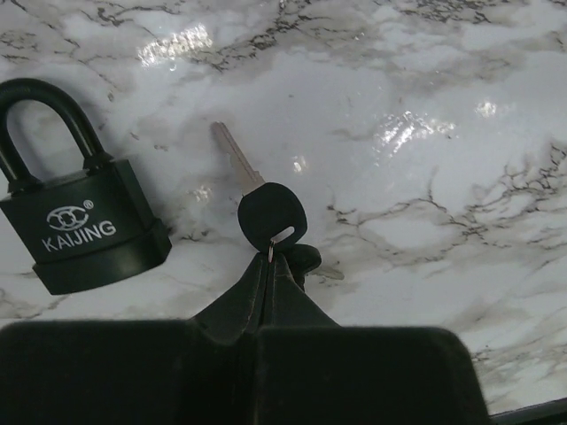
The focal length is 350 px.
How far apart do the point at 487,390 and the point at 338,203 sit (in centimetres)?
20.6

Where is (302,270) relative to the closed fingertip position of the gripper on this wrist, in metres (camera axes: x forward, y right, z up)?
(0.008, 0.014, -0.006)

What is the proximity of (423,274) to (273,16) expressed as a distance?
0.16m

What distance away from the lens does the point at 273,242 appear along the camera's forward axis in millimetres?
147

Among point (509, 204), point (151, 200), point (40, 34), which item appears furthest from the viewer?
point (509, 204)

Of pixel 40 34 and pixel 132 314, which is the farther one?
pixel 132 314

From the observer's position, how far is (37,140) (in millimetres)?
151

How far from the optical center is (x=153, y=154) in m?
0.16

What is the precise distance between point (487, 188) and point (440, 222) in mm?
30

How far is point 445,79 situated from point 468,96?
1.5 cm

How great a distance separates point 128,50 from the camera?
0.14 m

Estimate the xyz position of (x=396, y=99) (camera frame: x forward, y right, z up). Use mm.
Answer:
(158, 51, 54)

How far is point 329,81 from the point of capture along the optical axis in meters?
0.15

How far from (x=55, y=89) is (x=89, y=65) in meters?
0.02

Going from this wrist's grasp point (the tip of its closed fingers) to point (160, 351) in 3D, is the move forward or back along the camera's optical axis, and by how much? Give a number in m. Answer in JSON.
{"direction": "back", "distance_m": 0.117}

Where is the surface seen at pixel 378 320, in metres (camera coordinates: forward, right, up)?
(0.219, 0.059, -0.066)

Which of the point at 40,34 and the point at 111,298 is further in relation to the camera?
the point at 111,298

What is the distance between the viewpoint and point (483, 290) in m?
0.22

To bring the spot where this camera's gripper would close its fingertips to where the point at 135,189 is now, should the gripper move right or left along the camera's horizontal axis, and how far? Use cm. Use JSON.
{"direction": "left", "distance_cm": 6.1}

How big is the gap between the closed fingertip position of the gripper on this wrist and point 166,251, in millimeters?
51

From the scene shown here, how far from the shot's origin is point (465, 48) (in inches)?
5.96

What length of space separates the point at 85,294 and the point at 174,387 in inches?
7.32

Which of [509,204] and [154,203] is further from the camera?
[509,204]

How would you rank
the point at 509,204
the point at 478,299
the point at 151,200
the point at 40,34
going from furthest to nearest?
the point at 478,299 > the point at 509,204 > the point at 151,200 > the point at 40,34

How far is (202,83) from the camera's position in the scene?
148mm

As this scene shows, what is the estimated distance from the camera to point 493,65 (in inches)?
6.13

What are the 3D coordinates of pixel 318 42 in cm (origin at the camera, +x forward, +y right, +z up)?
(14.5, 1.4, 7.3)
